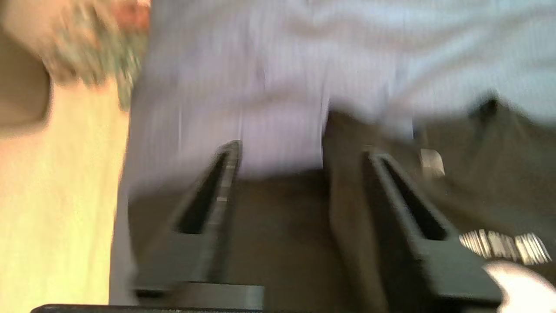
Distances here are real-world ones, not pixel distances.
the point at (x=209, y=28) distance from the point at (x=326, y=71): 11.9 cm
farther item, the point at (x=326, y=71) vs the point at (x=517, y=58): The point at (x=517, y=58)
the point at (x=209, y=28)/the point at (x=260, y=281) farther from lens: The point at (x=209, y=28)
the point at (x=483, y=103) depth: 27.9 cm
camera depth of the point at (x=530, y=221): 24.0 cm
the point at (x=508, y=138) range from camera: 26.7 cm
